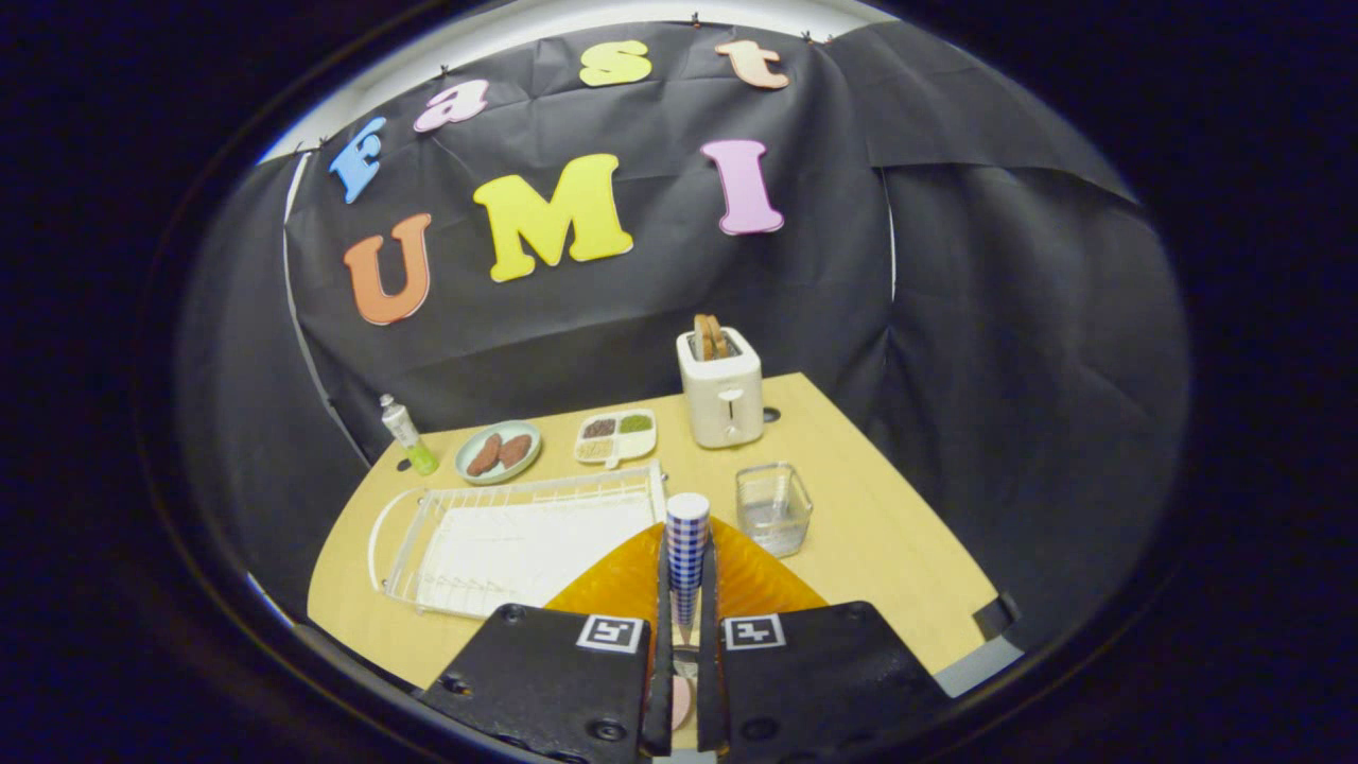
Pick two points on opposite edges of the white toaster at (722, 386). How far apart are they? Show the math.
Actual size ≈ 12.0 cm
Edge pixels: (685, 393), (761, 379)
Size in pixels = sqrt((761 - 685)^2 + (393 - 379)^2) = 77 px
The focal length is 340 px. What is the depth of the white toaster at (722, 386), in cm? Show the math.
Distance from the camera = focal length * actual size / size in pixels = 340 * 12.0 / 77 = 53.0 cm
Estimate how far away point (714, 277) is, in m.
0.756
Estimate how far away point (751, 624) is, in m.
0.061
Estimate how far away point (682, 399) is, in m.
0.738
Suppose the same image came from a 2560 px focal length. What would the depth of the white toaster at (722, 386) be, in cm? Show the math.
Distance from the camera = focal length * actual size / size in pixels = 2560 * 12.0 / 77 = 399.0 cm
